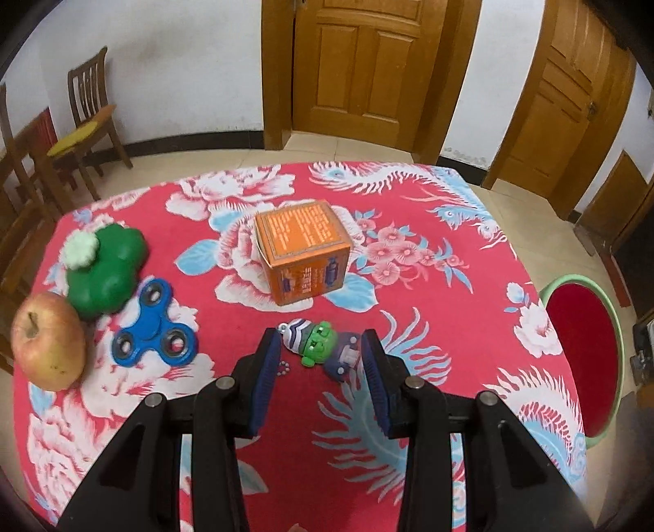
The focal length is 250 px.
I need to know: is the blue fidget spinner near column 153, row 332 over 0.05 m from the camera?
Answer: Yes
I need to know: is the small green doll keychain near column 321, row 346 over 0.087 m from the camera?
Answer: Yes
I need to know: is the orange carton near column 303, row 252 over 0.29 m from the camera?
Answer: No
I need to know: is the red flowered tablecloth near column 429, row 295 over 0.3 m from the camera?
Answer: No
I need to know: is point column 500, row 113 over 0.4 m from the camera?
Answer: Yes
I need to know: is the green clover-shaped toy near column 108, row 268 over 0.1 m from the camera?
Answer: Yes
